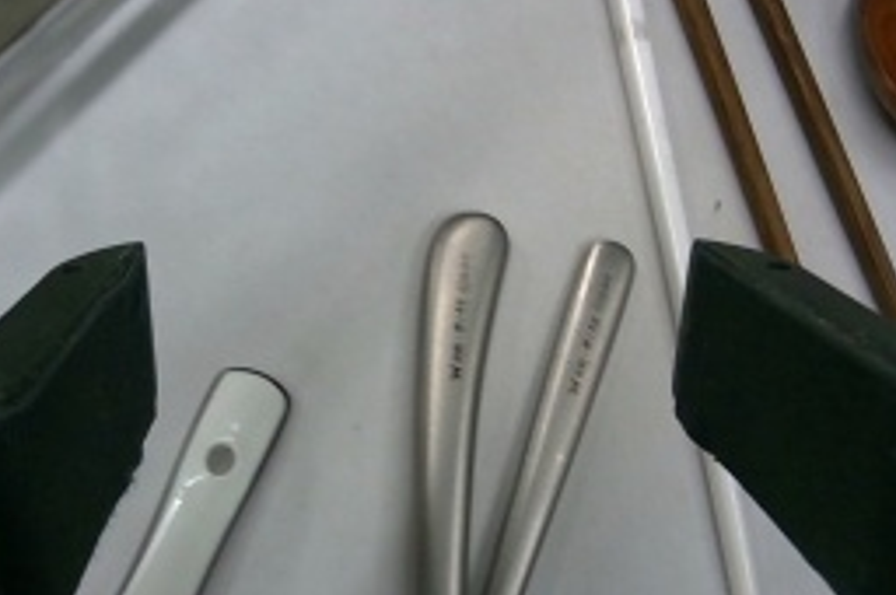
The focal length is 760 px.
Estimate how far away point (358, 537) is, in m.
0.164
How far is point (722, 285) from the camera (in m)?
0.088
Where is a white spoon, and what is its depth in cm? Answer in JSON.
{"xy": [194, 516], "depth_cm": 15.6}
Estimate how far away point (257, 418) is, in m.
0.163
